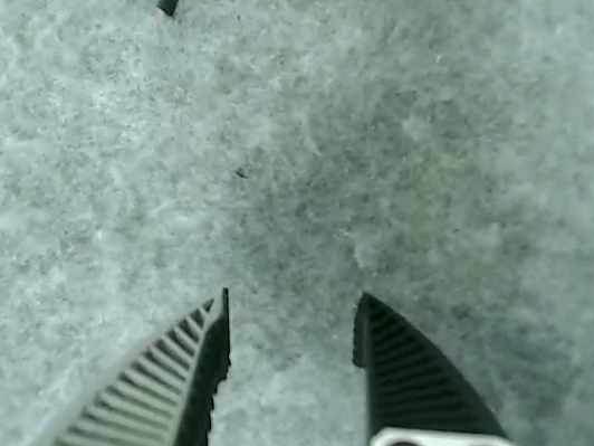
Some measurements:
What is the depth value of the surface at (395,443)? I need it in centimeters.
7.8 centimeters

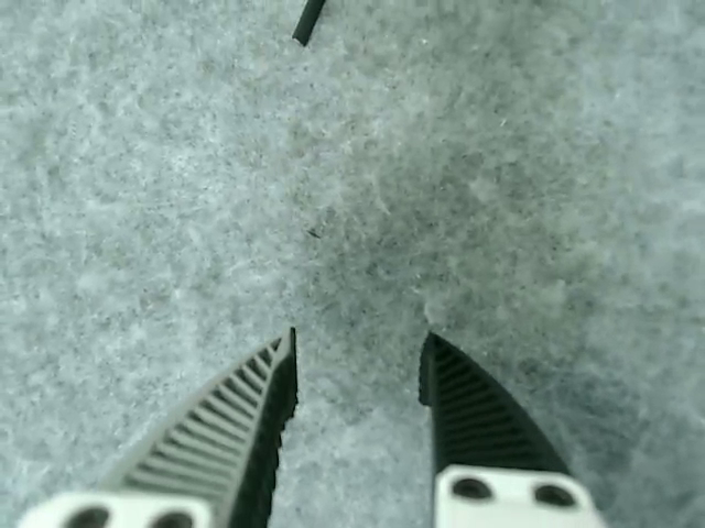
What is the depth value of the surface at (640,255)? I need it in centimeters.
12.6 centimeters

